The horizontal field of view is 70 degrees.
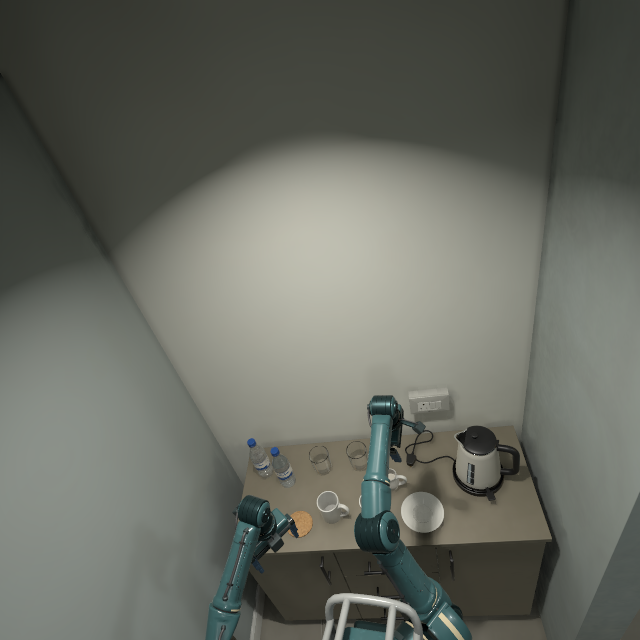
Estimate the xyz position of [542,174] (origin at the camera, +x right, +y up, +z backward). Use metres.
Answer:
(0.578, 0.378, -1.187)

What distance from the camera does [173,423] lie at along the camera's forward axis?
1.659m

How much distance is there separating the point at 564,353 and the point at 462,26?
2.805 feet

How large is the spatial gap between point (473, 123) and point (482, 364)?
0.852 m

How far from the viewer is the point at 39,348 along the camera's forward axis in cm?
109.2

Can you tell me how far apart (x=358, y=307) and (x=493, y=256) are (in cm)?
43.8

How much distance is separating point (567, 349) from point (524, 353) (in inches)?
14.61

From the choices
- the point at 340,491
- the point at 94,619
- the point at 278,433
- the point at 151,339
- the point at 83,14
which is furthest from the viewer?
the point at 278,433

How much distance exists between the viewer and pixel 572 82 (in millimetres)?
984

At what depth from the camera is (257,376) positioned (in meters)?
1.730

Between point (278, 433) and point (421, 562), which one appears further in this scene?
point (278, 433)

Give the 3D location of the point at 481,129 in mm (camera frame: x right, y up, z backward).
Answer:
(396, 467, -1122)

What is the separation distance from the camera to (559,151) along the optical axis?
1.104 meters

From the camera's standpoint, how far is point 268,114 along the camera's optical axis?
1121 mm

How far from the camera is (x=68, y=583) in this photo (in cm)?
108.3

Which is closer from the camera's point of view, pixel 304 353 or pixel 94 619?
pixel 94 619

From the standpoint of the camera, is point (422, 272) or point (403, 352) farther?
point (403, 352)

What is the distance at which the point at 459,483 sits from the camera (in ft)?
5.452

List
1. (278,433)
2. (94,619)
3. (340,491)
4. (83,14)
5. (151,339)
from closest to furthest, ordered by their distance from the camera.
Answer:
(83,14)
(94,619)
(151,339)
(340,491)
(278,433)

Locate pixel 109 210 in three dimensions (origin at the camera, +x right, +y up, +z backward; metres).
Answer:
(-0.602, 0.313, -1.308)

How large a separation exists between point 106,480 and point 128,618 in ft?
1.293

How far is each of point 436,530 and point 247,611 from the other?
3.533ft

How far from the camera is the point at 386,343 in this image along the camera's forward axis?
159.3cm
